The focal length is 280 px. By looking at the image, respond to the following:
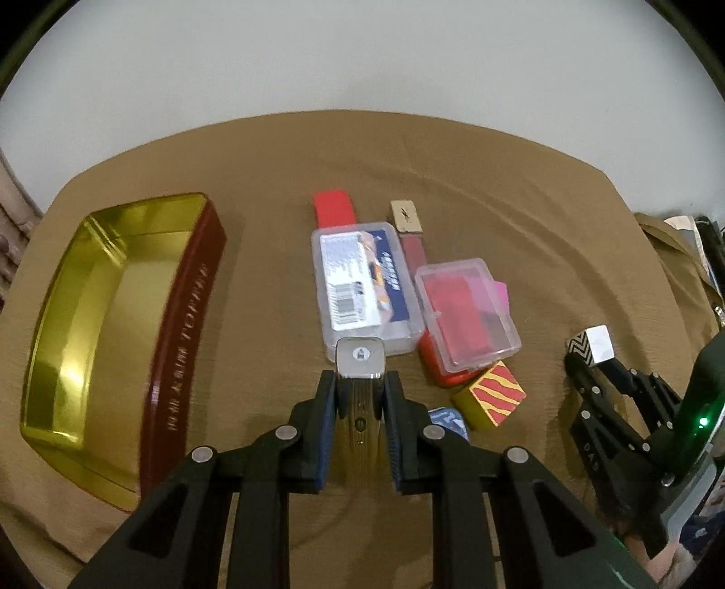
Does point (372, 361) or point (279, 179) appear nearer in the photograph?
point (372, 361)

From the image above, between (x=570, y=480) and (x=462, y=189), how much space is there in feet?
0.95

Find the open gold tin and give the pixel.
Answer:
(113, 326)

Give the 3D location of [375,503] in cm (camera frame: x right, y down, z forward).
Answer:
(0.8, 11.9, 13.9)

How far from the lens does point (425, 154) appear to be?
11.26 inches

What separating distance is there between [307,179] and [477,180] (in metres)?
0.19

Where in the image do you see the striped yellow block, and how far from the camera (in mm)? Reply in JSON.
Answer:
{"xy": [492, 397], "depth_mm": 147}

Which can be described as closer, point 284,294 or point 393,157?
point 284,294

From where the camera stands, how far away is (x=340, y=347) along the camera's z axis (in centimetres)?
10.7

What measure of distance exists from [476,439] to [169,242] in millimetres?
308

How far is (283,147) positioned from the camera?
0.933 feet

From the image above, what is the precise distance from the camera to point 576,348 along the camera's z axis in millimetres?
178

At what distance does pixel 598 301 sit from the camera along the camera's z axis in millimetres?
204

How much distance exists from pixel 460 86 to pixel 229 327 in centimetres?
44.0

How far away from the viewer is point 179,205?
18.5 centimetres

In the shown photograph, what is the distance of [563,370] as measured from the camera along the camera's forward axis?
0.18 meters

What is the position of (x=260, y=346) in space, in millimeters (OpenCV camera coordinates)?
(-70, 25, 178)

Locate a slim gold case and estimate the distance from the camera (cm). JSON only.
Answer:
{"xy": [360, 363], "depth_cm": 10.3}

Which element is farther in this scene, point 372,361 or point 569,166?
point 569,166

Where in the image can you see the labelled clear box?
(363,281)

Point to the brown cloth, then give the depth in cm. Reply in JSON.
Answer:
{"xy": [453, 172], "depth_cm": 27.1}

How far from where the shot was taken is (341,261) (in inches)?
7.00
